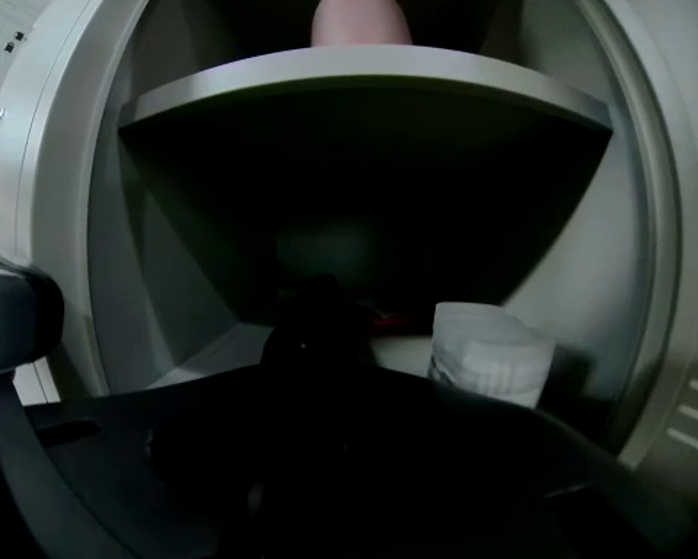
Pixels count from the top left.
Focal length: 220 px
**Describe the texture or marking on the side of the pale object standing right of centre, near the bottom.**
vertical ridges

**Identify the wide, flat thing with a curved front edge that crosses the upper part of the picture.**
It is a shelf.

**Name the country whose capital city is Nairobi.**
Kenya

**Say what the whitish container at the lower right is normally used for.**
holding things

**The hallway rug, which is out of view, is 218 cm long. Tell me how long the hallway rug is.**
The hallway rug is 218 cm long.

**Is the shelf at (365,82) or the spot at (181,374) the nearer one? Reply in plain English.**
In the depth comparison of the shelf at (365,82) and the spot at (181,374), the closer one is the shelf at (365,82).

